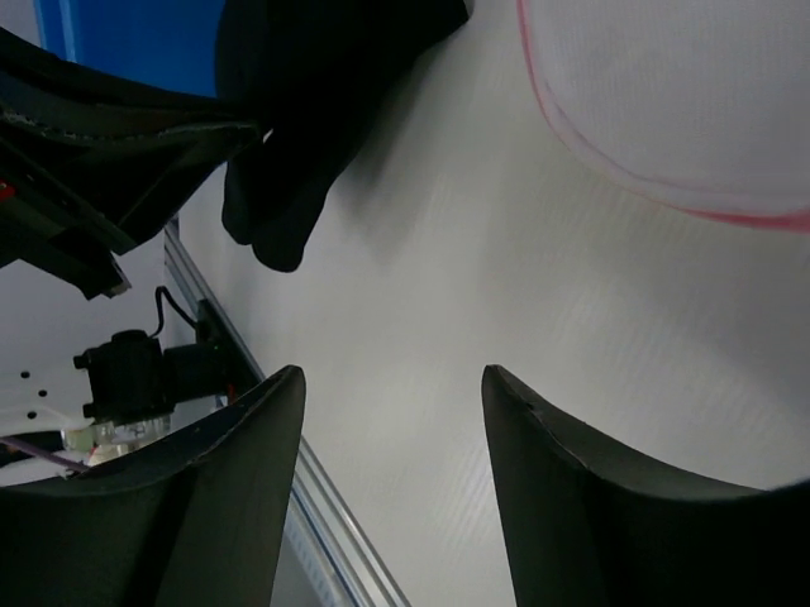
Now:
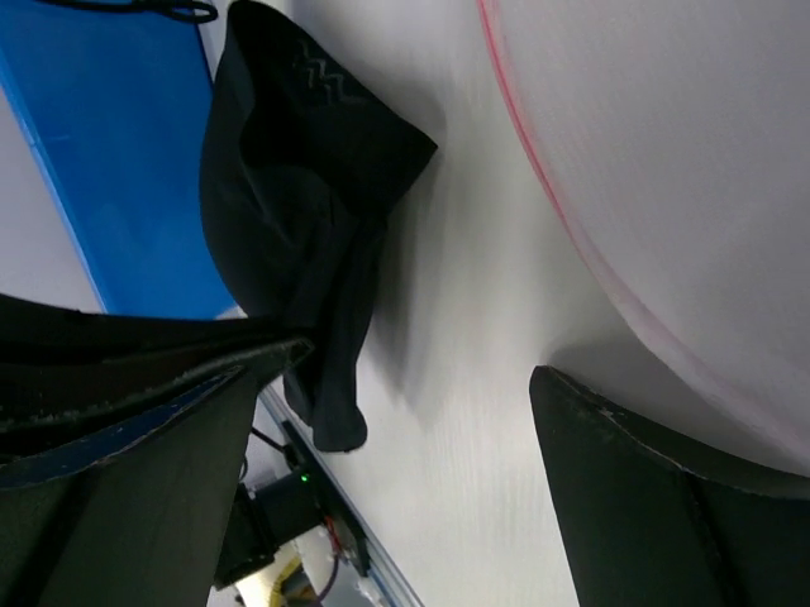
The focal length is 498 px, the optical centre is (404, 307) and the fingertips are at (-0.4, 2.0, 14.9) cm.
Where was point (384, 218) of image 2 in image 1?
[413, 57]
